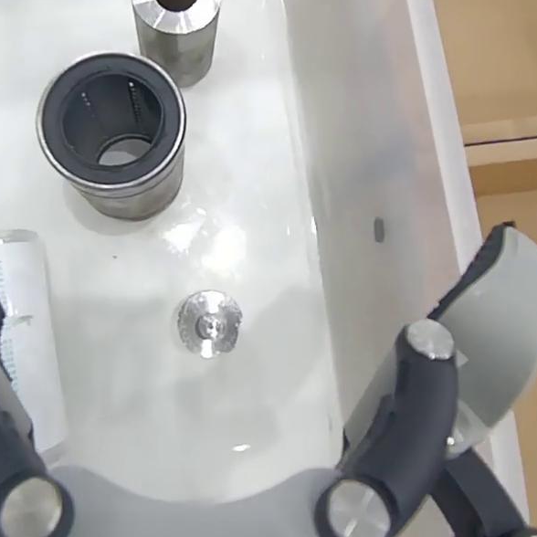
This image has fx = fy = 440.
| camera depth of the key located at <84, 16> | Key not visible. |
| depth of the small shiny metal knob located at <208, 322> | 21 centimetres. |
